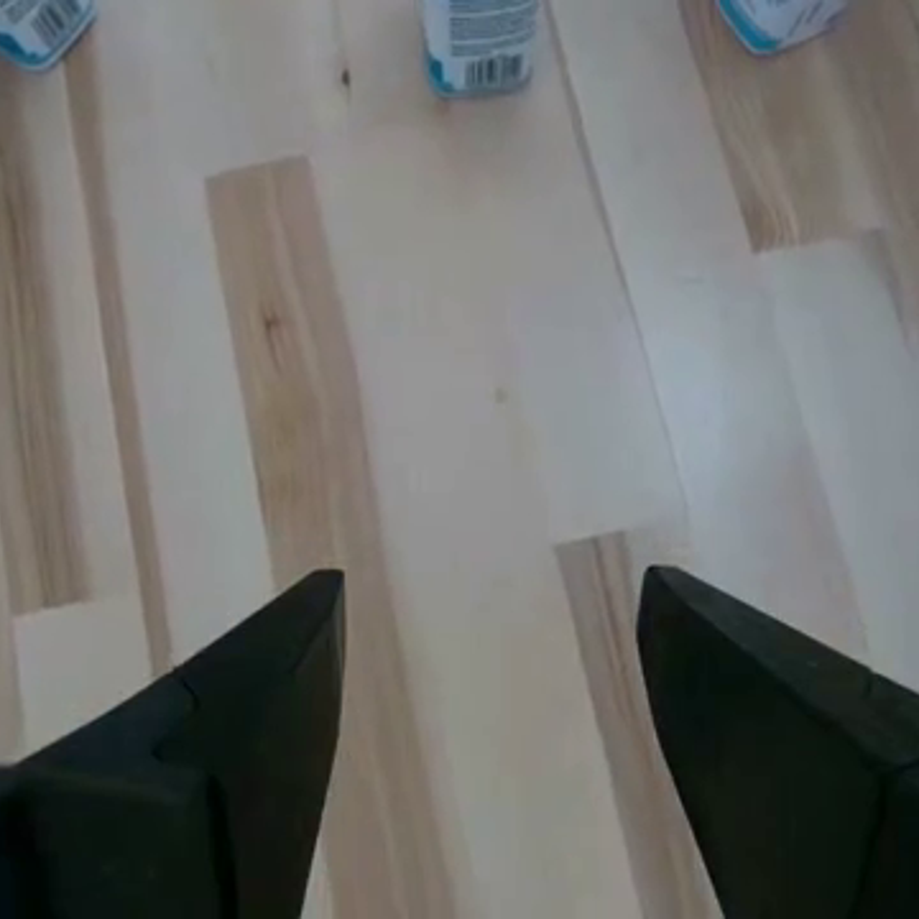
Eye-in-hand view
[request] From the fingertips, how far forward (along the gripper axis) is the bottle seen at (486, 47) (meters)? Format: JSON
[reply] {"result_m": 0.197}
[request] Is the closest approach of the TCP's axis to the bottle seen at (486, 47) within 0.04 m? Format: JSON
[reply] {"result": false}
